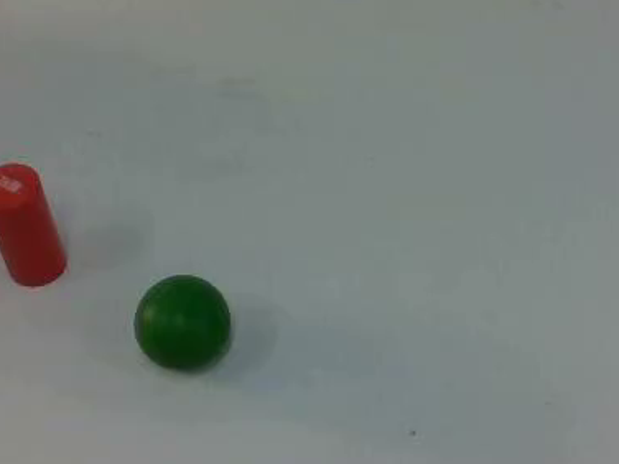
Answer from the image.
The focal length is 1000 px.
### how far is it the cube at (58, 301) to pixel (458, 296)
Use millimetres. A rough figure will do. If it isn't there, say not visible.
not visible

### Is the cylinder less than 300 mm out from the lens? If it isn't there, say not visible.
No.

